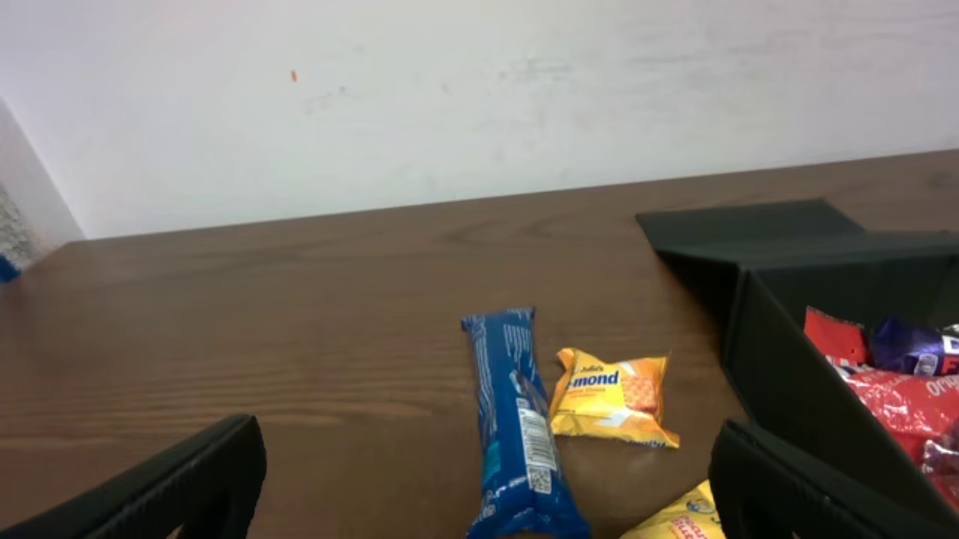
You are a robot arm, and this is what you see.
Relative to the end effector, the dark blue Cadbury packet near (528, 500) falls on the right.
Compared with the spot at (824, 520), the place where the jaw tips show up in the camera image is higher.
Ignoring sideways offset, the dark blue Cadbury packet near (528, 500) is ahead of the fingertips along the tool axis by 0.08 m.
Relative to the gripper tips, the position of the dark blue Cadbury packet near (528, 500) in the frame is lower.
